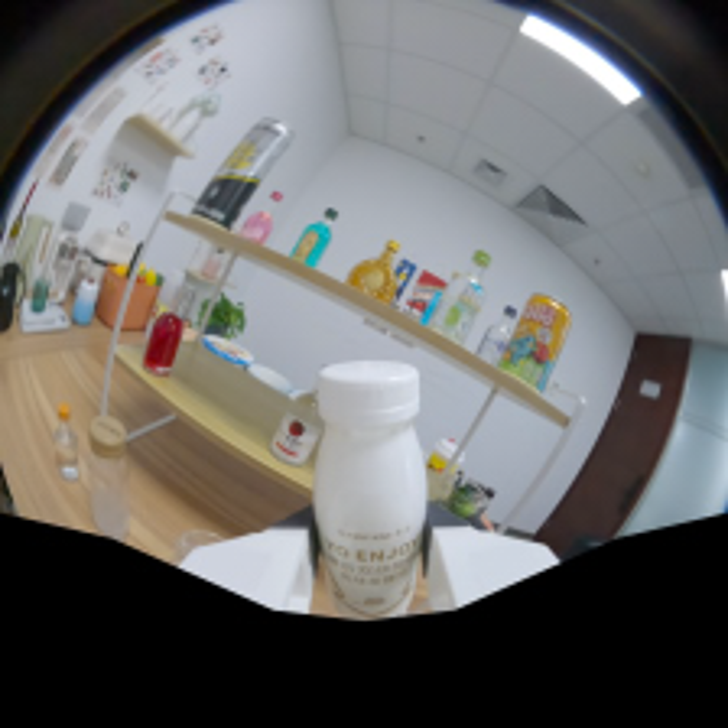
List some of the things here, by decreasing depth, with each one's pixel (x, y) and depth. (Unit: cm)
- golden glass bottle: [375, 277], 34.3 cm
- pink bottle: [258, 225], 33.5 cm
- teal bottle: [313, 242], 33.5 cm
- clear bottle with lid: [495, 339], 33.3 cm
- clear bottle with lid: [294, 440], 24.7 cm
- red bottle: [164, 339], 24.5 cm
- clear bottle green cap: [479, 258], 24.1 cm
- clear bottle with lid: [453, 320], 23.5 cm
- yellow orange can: [537, 339], 22.8 cm
- black and silver can: [232, 186], 22.3 cm

